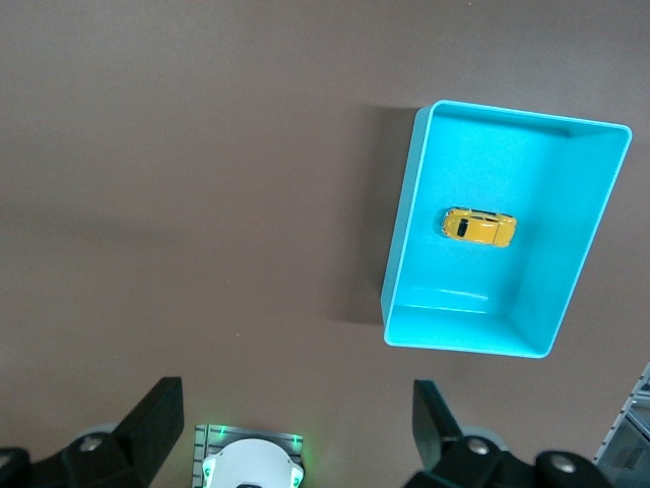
[INFO] the turquoise bin @ (457, 295) ↔ the yellow beetle car @ (463, 224) distance: 131 millimetres
[INFO] camera-to-yellow beetle car distance: 558 millimetres
[INFO] width of the yellow beetle car: 47 millimetres
[INFO] max dimension of the yellow beetle car: 102 millimetres
